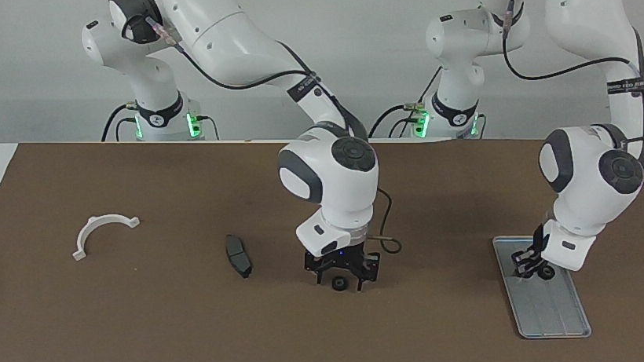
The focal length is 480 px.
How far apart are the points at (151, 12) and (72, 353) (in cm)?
62.3
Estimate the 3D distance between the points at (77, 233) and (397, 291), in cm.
69.8
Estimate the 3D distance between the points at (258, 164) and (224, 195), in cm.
12.5
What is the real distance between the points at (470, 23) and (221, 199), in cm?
70.2
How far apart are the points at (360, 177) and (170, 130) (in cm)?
78.6
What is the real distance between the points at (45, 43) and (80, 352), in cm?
127.4
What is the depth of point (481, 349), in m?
0.921
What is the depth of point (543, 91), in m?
1.944
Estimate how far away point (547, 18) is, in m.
0.794
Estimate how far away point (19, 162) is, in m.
1.182
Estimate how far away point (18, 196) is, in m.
1.115
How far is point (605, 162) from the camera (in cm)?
71.6
